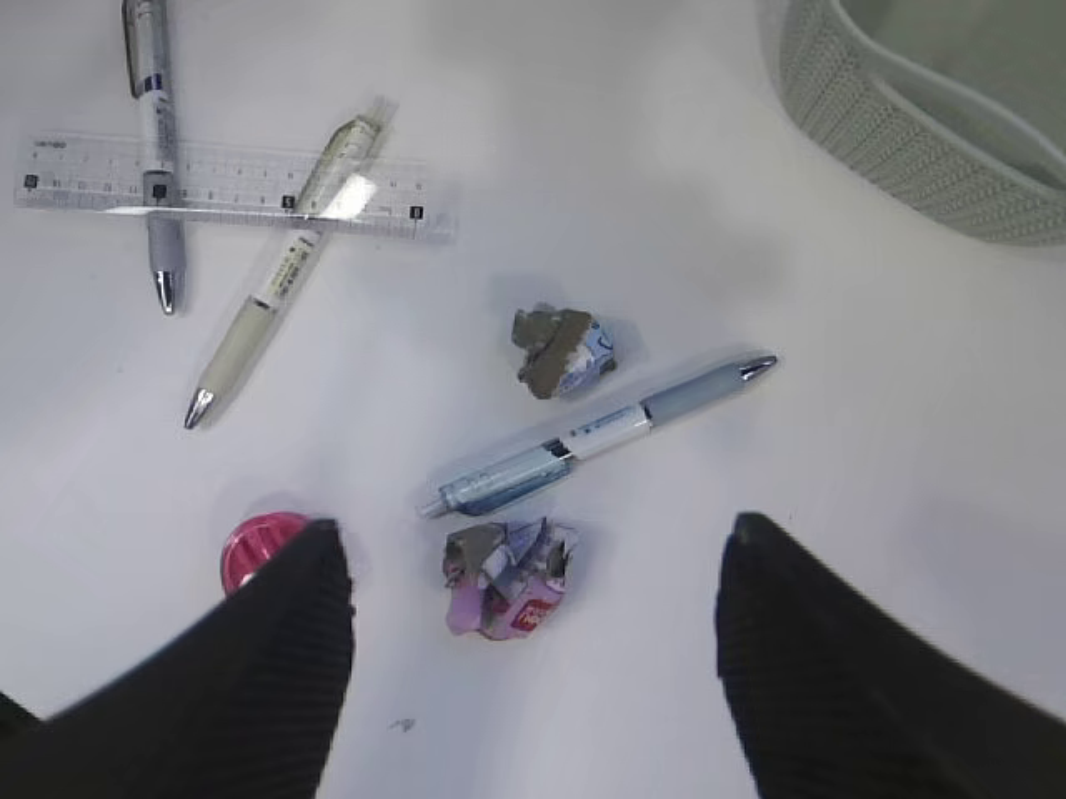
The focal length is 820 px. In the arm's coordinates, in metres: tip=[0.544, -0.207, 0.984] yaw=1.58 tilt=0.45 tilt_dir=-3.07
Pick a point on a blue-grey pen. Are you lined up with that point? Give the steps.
Blue-grey pen: pixel (502, 483)
Going straight down, the gripper lands at: (532, 445)
Error right in the picture: about -0.011 m
Error up in the picture: about -0.014 m
Picture right, in the arm's axes = (cos(yaw), sin(yaw)) = (cos(1.58), sin(1.58)) = (-0.009, 1.000)
Picture up, in the arm's axes = (-sin(yaw), cos(yaw)) = (-1.000, -0.009)
Move = error right * picture right + error up * picture up = -0.011 * (-0.009, 1.000) + (-0.014) * (-1.000, -0.009) = (0.014, -0.011) m
Goal = tip + move = (0.544, -0.207) + (0.014, -0.011) = (0.558, -0.218) m
Distance to move = sqrt(0.014^2 + (-0.011)^2) = 0.018 m
Lined up (within 0.02 m)? 0.018 < 0.02, so yes
